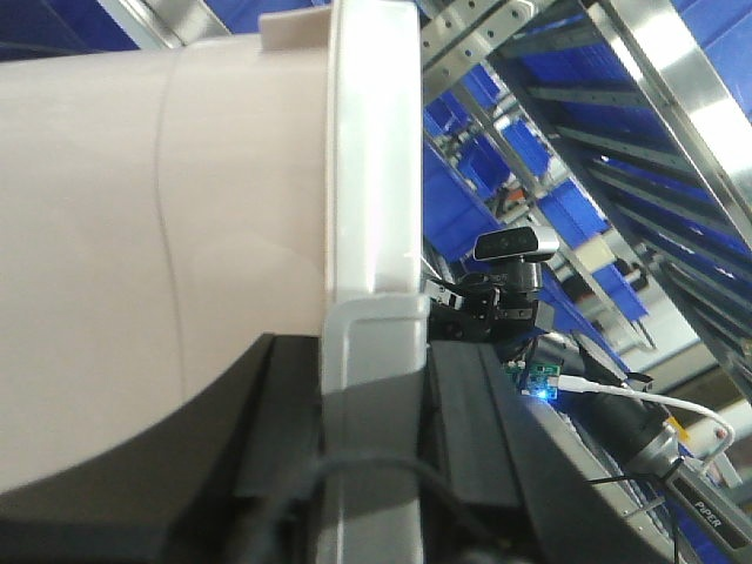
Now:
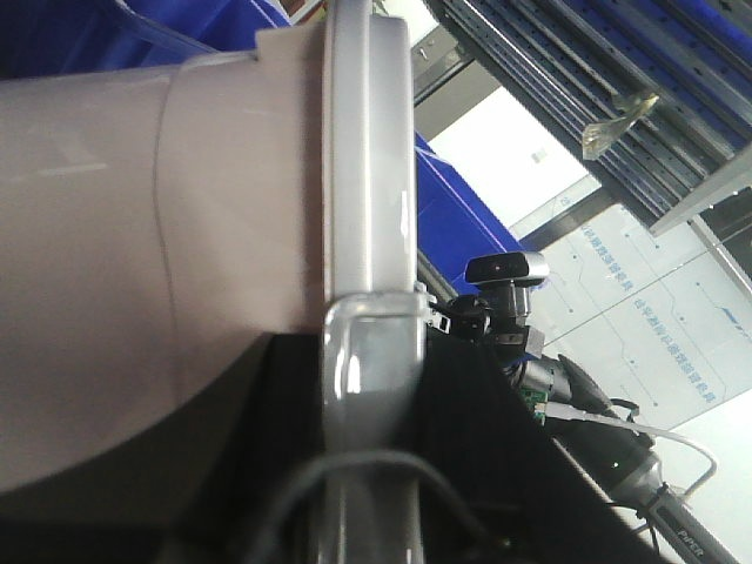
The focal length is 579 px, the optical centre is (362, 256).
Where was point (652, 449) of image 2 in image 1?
[667, 421]
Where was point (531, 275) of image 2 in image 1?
[541, 250]
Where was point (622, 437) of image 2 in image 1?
[636, 409]
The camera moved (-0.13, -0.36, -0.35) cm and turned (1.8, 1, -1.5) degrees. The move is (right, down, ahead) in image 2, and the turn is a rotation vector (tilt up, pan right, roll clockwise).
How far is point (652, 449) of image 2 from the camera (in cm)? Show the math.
Same point in image 1: (667, 421)
Lens distortion: small
Corrected for the turn = (667, 421) rotated by (-1.8, -1, 1.5) degrees = (652, 447)
Parallax in y = 447 - 449 = -2 px, too small to triangulate
Depth ≈ 53.0 cm
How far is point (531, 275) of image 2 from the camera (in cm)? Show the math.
Same point in image 1: (541, 250)
Lens distortion: small
Corrected for the turn = (541, 250) rotated by (-1.8, -1, 1.5) degrees = (530, 273)
Parallax in y = 273 - 275 = -2 px, too small to triangulate
Depth ≈ 49.4 cm
